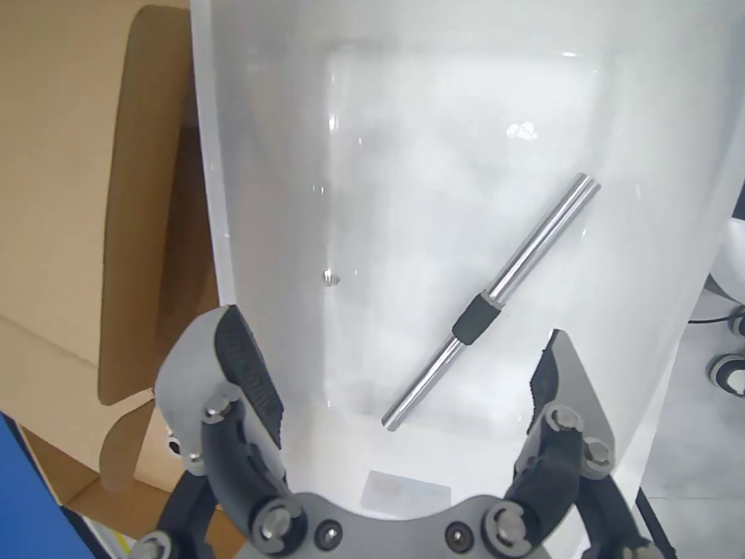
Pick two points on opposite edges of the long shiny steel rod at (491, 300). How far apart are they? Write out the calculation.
Real size ≈ 23.7 cm
Opposite edges: (387, 428), (591, 177)
Size in the image = √((591 − 387)² + (428 − 177)²) = 323 px
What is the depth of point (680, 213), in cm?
17.7
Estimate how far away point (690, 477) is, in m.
0.90
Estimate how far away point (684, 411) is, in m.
0.84
